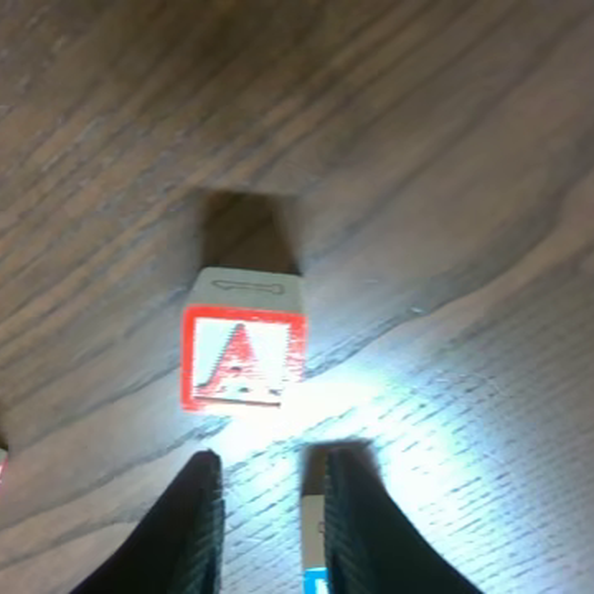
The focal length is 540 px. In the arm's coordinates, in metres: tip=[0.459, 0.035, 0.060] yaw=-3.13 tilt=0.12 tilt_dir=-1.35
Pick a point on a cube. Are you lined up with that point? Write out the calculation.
Cube: pixel (245, 315)
Spot straight below the gripper: (271, 385)
Offset right in the image: about -0.007 m
Offset up in the image: about 0.019 m
Image right, in the arm's axes = (cos(yaw), sin(yaw)) = (cos(-3.13), sin(-3.13)) = (-1.000, -0.012)
Image up, in the arm's axes = (-sin(yaw), cos(yaw)) = (0.012, -1.000)
Move = offset right * image right + offset up * image up = -0.007 * (-1.000, -0.012) + 0.019 * (0.012, -1.000) = (0.007, -0.019) m
Target = tip + move = (0.459, 0.035) + (0.007, -0.019) = (0.466, 0.016) m
Length of the move = sqrt(0.007^2 + (-0.019)^2) = 0.02025 m
Lined up (within 0.02 m)? 0.02025 >= 0.02, so no
